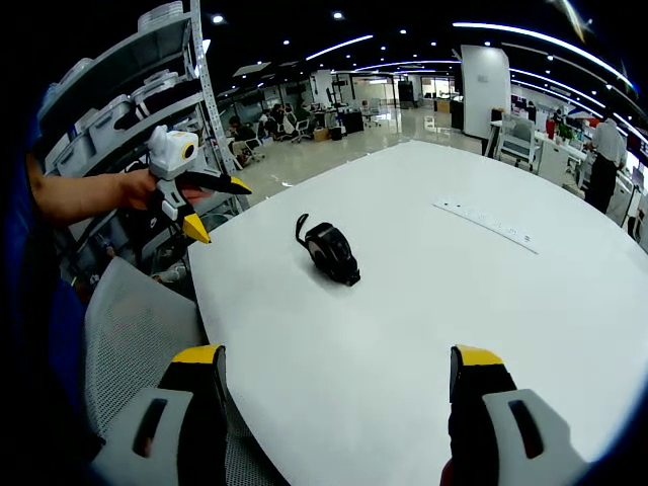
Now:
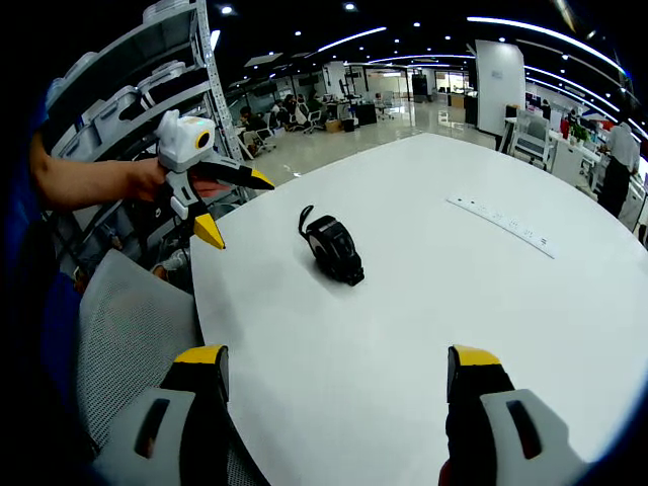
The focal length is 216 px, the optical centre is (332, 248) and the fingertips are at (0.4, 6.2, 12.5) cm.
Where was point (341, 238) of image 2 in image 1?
[339, 242]
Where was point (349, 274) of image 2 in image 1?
[346, 275]
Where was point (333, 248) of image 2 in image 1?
[332, 252]
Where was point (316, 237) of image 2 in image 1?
[315, 242]
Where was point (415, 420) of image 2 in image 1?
[414, 419]
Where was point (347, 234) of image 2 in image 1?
[344, 238]
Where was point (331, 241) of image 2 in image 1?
[330, 245]
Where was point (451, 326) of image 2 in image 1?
[446, 326]
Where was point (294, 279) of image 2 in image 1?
[293, 282]
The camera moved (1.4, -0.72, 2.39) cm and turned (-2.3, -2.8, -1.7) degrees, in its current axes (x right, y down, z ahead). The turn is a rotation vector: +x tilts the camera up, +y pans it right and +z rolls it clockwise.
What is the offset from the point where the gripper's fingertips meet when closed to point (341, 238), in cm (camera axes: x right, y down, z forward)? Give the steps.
Match in image 1: (339, 242)
Lens distortion: small
Corrected for the turn = (339, 242) rotated by (2.3, 2.8, 1.7) degrees = (350, 234)
Parallax in x = 350 - 341 = 9 px, too small to triangulate
Estimated depth: about 30.2 cm
Right of the camera = (x - centre x) * depth / focal length = (341 - 332) * 30.2 / 216 = 1.3 cm
Down from the camera = (y - centre y) * depth / focal length = (238 - 248) * 30.2 / 216 = -1.4 cm
From the fingertips = (right, down, depth) - fingertips = (1.3, -1.4, 30.2) - (0.4, 6.2, 12.5) = (0.9, -7.6, 17.7) cm
If I closed now, would that point be between the fingertips? no
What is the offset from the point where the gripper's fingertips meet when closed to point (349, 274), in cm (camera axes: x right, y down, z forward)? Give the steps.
Match in image 1: (346, 275)
Lens distortion: small
Corrected for the turn = (346, 275) rotated by (2.3, 2.8, 1.7) degrees = (356, 267)
Parallax in x = 356 - 349 = 7 px, too small to triangulate
Estimated depth: about 31.7 cm
Right of the camera = (x - centre x) * depth / focal length = (349 - 332) * 31.7 / 216 = 2.5 cm
Down from the camera = (y - centre y) * depth / focal length = (274 - 248) * 31.7 / 216 = 3.8 cm
From the fingertips = (right, down, depth) - fingertips = (2.5, 3.8, 31.7) - (0.4, 6.2, 12.5) = (2.1, -2.4, 19.2) cm
If I closed now, would that point be between the fingertips? no
